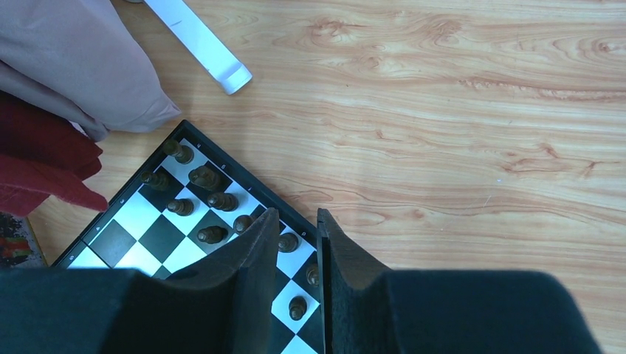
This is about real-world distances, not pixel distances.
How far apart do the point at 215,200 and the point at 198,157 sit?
6.8cm

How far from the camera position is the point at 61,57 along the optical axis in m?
0.15

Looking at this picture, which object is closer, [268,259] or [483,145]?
[268,259]

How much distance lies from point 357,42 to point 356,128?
0.09 m

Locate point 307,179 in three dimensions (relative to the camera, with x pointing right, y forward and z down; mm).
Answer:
(-2, 303, 4)

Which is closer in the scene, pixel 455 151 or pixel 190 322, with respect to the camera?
pixel 190 322

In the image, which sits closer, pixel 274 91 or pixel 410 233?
pixel 410 233

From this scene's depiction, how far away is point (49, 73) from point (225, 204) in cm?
14.3

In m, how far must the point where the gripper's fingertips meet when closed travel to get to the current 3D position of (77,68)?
0.14

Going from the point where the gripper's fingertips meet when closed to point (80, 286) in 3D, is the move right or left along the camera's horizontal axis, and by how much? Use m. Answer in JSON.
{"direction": "left", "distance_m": 0.018}

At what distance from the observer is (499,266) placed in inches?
11.13

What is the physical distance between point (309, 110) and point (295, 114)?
1.4cm

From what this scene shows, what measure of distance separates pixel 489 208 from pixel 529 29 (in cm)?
19.2

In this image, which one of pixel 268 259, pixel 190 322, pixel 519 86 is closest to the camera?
pixel 190 322

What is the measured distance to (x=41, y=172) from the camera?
0.16 meters

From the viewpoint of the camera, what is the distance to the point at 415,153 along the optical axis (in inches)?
11.96

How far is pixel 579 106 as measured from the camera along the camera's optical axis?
0.31 m

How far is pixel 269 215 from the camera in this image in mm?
131

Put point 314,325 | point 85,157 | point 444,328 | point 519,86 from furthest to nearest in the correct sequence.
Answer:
point 519,86, point 314,325, point 85,157, point 444,328

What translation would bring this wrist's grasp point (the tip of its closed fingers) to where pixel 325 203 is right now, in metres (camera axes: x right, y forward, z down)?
(0.020, 0.149, 0.007)

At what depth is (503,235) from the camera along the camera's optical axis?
11.31 inches

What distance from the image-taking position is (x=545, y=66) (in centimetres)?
31.5

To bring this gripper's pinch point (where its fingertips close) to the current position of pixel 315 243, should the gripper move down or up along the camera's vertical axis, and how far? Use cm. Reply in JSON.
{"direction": "down", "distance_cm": 3.9}

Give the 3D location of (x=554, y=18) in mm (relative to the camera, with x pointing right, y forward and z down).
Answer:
(252, 324, -162)

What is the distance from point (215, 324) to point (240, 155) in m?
0.26

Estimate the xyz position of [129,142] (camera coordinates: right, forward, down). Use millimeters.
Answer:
(-180, 315, -33)

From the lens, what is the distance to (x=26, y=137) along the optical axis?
0.19 meters
